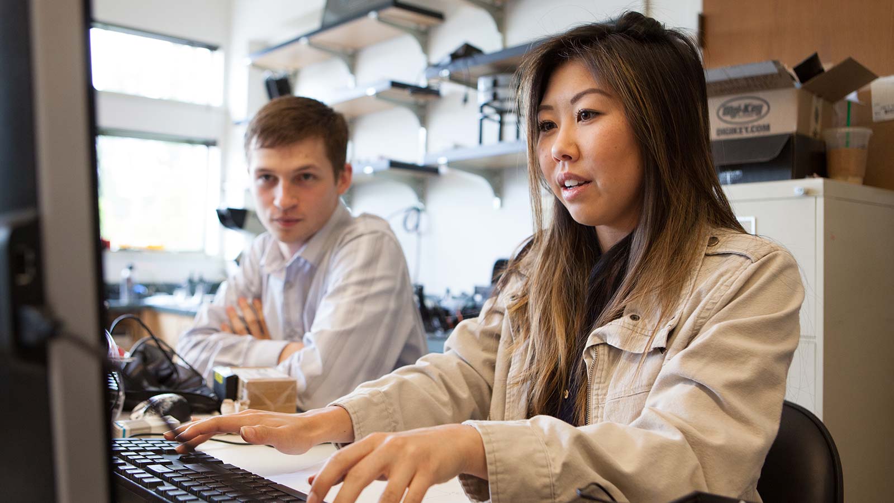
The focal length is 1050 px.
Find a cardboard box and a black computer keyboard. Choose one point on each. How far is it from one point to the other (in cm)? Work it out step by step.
Cardboard box: at (776, 99), depth ≈ 192.0 cm
Black computer keyboard: at (185, 475), depth ≈ 103.7 cm
Gap in the image plane ≈ 99.6 cm
Depth gap = 192.0 - 103.7 = 88.3 cm
Distance = √(gap in the image plane² + depth gap²) = √(99.6² + 88.3²) = 133.1 cm
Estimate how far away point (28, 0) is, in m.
0.726
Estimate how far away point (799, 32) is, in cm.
216.4
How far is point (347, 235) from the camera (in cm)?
186.7
